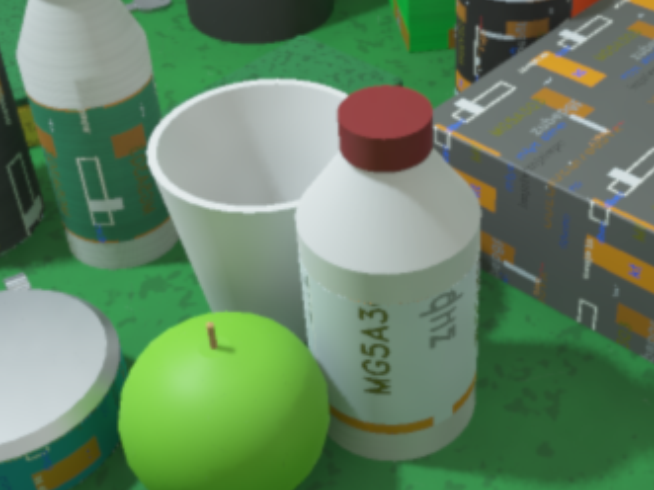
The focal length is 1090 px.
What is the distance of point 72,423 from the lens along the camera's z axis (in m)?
0.387

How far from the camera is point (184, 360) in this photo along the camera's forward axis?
0.361 meters

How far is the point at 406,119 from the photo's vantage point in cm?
33.6

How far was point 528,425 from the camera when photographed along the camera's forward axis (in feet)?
1.344

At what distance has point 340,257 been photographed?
0.347 meters

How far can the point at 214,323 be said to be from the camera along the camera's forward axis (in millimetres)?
374
